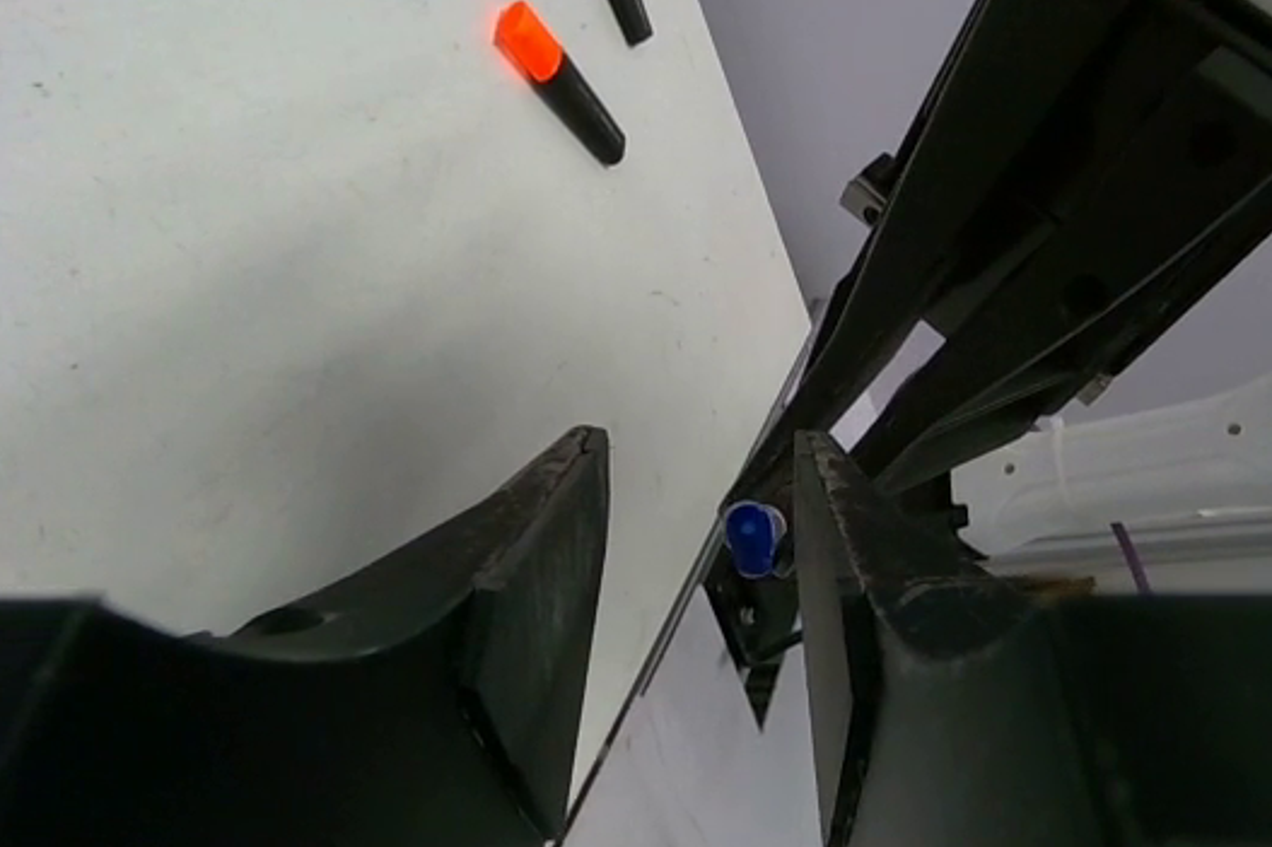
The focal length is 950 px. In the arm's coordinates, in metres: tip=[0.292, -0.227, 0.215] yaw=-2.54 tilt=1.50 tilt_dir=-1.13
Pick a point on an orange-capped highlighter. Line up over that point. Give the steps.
Orange-capped highlighter: pixel (527, 44)
Going straight down, the gripper lands: left of the picture
Gap right in the picture ≈ 0.138 m
Gap up in the picture ≈ 0.303 m
Picture right, in the arm's axes = (cos(yaw), sin(yaw)) = (cos(-2.54), sin(-2.54)) = (-0.824, -0.566)
Picture up, in the arm's axes = (-sin(yaw), cos(yaw)) = (0.566, -0.824)
Move = gap right × picture right + gap up × picture up = 0.138 × (-0.824, -0.566) + 0.303 × (0.566, -0.824) = (0.058, -0.328) m
Goal = tip + move = (0.292, -0.227) + (0.058, -0.328) = (0.350, -0.555) m
Length of the move = √(0.058² + (-0.328)²) = 0.333 m
Lined up already (within 0.02 m)? 0.333 ≥ 0.02, so no
